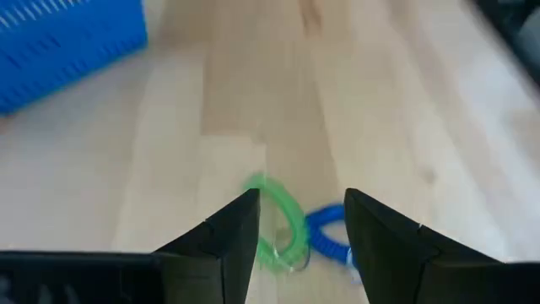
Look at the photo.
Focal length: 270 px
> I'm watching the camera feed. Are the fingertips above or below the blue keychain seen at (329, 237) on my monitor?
above
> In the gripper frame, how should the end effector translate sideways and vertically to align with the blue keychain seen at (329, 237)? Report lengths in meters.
0.024m to the right, 0.048m down
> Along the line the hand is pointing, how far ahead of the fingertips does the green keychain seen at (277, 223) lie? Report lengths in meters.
0.049m
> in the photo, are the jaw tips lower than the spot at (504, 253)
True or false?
false
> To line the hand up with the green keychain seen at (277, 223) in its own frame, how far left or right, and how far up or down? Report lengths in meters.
0.007m to the left, 0.043m down
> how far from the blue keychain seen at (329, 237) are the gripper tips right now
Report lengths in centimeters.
6.7cm
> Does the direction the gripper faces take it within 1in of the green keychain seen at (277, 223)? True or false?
false
